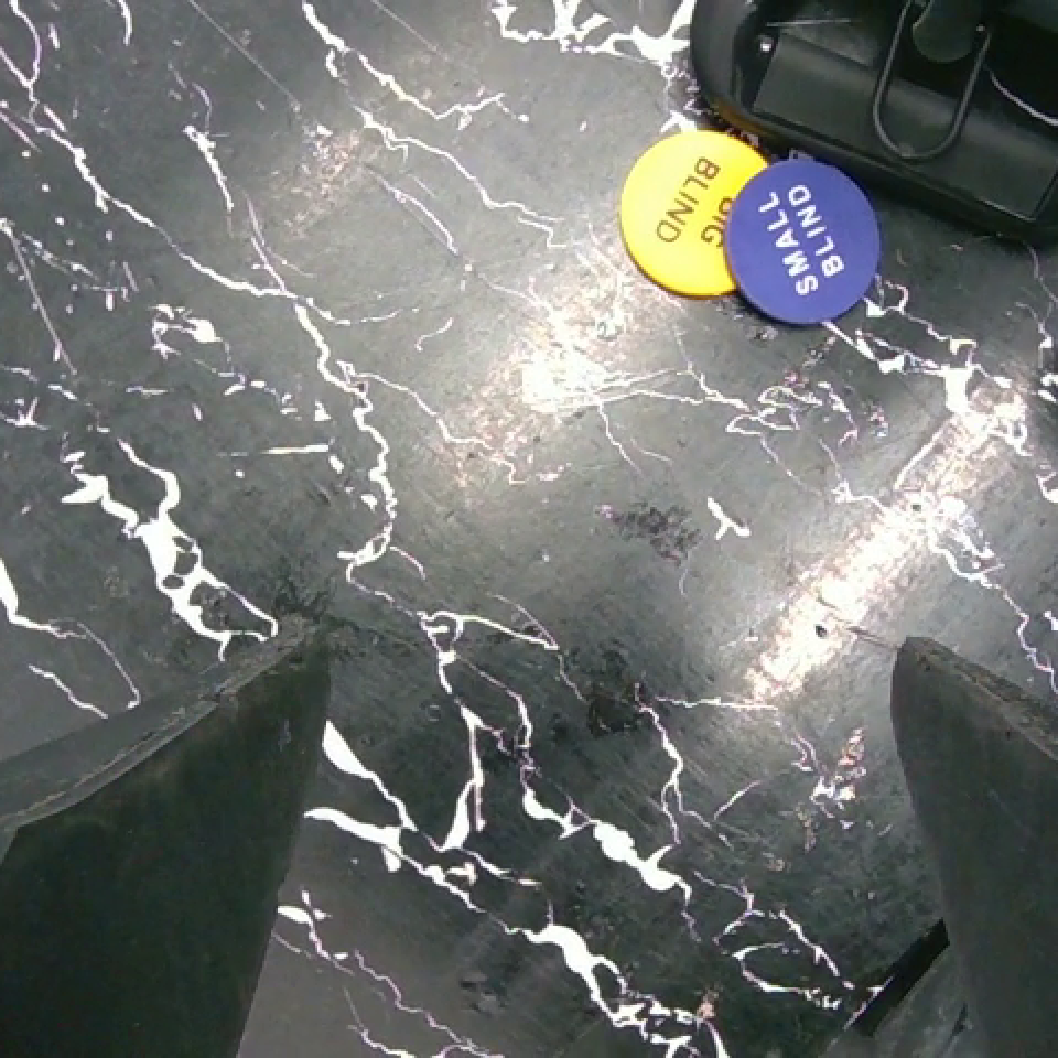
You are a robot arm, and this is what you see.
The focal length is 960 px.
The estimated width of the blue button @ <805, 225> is 4.6 cm.
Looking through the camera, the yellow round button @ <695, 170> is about 28.1 cm away.
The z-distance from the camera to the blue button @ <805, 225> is 27.9 cm.
